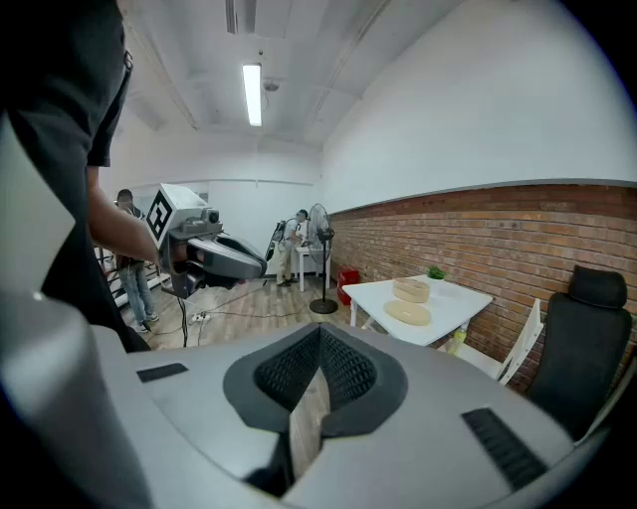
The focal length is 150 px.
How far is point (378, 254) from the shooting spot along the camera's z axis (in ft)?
5.917

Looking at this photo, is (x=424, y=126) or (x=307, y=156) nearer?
(x=424, y=126)

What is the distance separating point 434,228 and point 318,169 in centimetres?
295.5

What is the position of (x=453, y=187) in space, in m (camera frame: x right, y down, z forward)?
(0.915, -0.425, 0.788)

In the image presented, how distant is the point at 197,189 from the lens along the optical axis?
2.466 meters

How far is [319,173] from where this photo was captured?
331.5 centimetres

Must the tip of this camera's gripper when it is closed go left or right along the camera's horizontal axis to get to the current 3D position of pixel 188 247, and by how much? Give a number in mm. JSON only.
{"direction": "left", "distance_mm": 171}

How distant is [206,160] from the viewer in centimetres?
241.8

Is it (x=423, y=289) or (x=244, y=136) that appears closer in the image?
(x=423, y=289)

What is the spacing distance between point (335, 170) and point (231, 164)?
84.63 inches

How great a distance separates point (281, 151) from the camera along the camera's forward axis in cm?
293.2

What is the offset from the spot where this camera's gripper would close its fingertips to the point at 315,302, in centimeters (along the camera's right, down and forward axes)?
(-6.0, 73.6, 204.5)

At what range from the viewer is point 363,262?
6.939ft

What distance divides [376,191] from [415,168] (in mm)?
551

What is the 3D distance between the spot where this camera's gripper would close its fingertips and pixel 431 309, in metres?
0.789

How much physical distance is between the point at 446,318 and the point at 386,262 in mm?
1169

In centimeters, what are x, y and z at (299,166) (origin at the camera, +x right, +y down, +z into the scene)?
(-46.0, -186.8, 312.8)

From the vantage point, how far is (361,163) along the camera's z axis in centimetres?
182.2

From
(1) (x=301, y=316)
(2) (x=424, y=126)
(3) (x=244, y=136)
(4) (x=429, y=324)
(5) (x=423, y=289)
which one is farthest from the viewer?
(3) (x=244, y=136)

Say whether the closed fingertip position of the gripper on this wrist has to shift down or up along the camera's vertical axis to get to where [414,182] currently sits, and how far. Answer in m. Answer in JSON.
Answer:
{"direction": "up", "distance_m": 0.625}

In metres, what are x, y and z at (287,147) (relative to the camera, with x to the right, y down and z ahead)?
(-0.723, -2.275, 2.956)

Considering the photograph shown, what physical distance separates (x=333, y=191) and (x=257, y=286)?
233.2 centimetres

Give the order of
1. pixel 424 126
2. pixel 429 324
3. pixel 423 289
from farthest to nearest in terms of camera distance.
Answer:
pixel 424 126
pixel 423 289
pixel 429 324

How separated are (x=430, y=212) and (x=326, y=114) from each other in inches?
94.96

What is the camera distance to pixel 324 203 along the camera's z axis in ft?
10.500

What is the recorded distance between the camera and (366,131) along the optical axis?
1.632m

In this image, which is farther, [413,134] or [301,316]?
[301,316]
